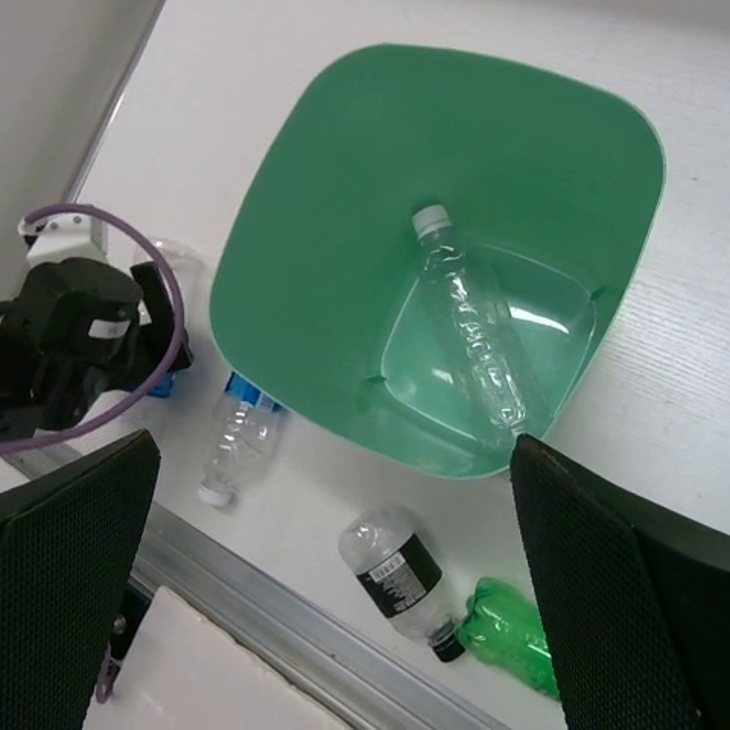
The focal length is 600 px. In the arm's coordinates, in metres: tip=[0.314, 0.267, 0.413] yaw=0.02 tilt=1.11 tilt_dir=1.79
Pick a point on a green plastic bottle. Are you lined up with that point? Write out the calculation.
Green plastic bottle: at (501, 630)
Where the gripper would land if it went straight down: (456, 463)
Error right in the image ~ -0.005 m (as if seen from straight overhead; perspective puts the point's pixel right of the landing spot)
Error up in the image ~ -0.118 m
Image right, in the arm's axes = (cos(yaw), sin(yaw)) = (cos(0.02), sin(0.02)) = (1.000, 0.020)
Image up, in the arm's axes = (-sin(yaw), cos(yaw)) = (-0.020, 1.000)
Move = error right * image right + error up * image up = -0.005 * (1.000, 0.020) + (-0.118) * (-0.020, 1.000) = (-0.003, -0.118) m
Target = tip + move = (0.314, 0.267) + (-0.003, -0.118) = (0.311, 0.149) m
Distance to move = sqrt((-0.003)**2 + (-0.118)**2) = 0.118 m
Lined up (within 0.02 m)? 0.118 >= 0.02, so no
